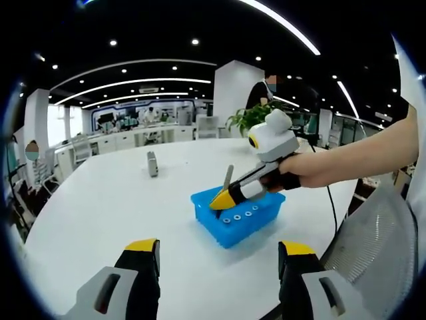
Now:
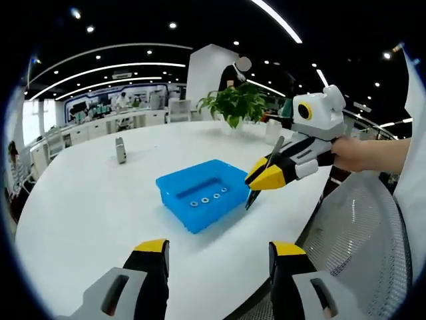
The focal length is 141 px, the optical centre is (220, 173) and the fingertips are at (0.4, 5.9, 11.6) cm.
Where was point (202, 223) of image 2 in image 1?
[234, 239]
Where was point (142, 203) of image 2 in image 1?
[175, 216]
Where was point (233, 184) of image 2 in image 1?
[263, 202]
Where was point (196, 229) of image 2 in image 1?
[228, 244]
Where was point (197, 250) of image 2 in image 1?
[228, 263]
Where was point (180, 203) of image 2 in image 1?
[213, 219]
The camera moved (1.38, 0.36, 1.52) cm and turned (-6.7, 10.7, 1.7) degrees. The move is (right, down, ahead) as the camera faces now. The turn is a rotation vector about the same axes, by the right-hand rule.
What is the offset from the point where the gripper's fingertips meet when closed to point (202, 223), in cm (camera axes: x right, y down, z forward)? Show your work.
Match in image 1: (234, 239)
Lens distortion: small
Without the rotation = (234, 239) rotated by (6.7, -10.7, -1.7) degrees = (209, 220)
Shift in x = 209 − 202 = 7 px, too small to triangulate
Depth by eye ≈ 20.9 cm
Right of the camera ≈ -2.9 cm
Down from the camera ≈ 7.8 cm
Offset = (right, down, depth) − fingertips = (-2.9, 7.8, 20.9) − (0.4, 5.9, 11.6) = (-3.3, 1.9, 9.3) cm
Is that point where the fingertips would close? no
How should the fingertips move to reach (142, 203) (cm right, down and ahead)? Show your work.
Match in image 1: (175, 216)
Lens distortion: too large to triangulate
Depth by eye ≈ 25.5 cm
Right of the camera ≈ -16.2 cm
Down from the camera ≈ 6.1 cm
Offset = (right, down, depth) − fingertips = (-16.2, 6.1, 25.5) − (0.4, 5.9, 11.6) = (-16.6, 0.2, 13.9) cm
Is that point where the fingertips would close? no
